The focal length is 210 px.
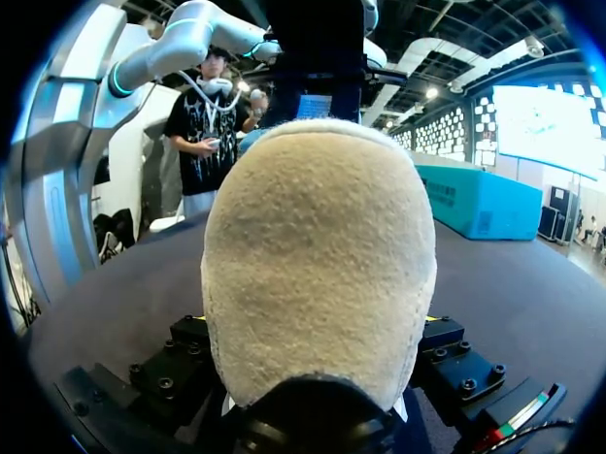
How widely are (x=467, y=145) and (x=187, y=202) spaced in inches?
258.34

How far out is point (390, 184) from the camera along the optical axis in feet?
0.158

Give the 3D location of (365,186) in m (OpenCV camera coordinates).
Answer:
(0.015, -0.010, 0.047)

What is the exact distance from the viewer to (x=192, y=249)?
0.280m

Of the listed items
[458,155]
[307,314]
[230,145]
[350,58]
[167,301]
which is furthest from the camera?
[458,155]

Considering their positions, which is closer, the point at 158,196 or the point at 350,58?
the point at 350,58

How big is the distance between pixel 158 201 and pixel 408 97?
700.9 centimetres

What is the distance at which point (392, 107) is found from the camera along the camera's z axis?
5.524 metres

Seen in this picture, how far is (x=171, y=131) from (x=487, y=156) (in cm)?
635.9

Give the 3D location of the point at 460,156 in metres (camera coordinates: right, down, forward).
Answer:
(4.614, -2.156, 4.463)

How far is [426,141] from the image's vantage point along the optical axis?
5.431 m

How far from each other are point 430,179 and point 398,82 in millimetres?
448

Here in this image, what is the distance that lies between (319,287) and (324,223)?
1.5cm

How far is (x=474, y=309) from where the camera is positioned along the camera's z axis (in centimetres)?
13.2

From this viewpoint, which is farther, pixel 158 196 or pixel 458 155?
pixel 458 155

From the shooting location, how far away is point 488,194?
27.2cm

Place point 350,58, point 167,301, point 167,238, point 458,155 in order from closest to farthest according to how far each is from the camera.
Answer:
1. point 350,58
2. point 167,301
3. point 167,238
4. point 458,155

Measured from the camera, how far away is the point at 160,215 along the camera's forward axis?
2316 mm

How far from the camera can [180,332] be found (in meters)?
0.066

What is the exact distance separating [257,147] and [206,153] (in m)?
0.976

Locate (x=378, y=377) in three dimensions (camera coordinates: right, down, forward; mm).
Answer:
(20, 41, 42)

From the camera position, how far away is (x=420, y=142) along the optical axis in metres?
5.531

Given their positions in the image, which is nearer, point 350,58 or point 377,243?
point 377,243
